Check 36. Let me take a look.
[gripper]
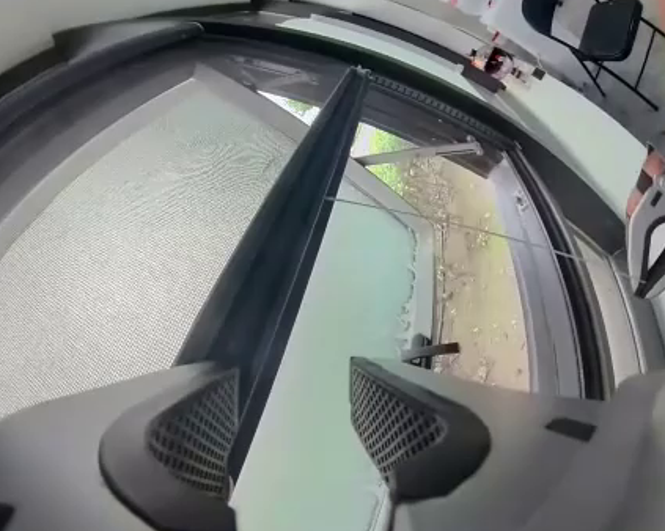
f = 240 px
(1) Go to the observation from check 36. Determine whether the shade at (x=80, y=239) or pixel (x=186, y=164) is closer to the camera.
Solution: the shade at (x=80, y=239)
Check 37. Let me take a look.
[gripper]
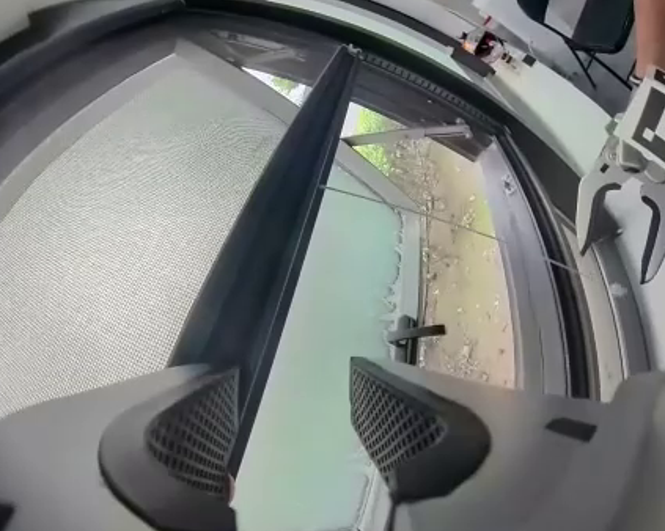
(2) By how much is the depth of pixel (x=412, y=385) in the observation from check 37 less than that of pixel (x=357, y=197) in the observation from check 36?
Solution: 520 mm
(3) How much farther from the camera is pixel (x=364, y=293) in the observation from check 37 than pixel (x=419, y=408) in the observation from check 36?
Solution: 426 mm
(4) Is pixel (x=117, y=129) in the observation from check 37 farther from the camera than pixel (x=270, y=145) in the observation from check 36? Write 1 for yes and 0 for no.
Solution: 0
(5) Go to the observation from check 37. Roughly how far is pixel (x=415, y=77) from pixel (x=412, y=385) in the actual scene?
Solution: 534 mm
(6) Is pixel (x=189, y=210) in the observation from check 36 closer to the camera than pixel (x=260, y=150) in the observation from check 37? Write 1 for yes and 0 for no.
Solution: 1
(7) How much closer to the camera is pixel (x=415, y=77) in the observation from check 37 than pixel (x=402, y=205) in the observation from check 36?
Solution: 253 mm
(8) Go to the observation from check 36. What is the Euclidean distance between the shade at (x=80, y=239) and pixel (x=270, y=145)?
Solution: 417 mm
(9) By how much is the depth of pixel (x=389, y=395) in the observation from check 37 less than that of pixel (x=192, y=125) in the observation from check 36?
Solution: 293 mm
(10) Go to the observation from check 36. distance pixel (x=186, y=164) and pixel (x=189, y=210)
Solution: 100 mm
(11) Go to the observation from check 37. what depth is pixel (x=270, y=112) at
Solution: 480 mm
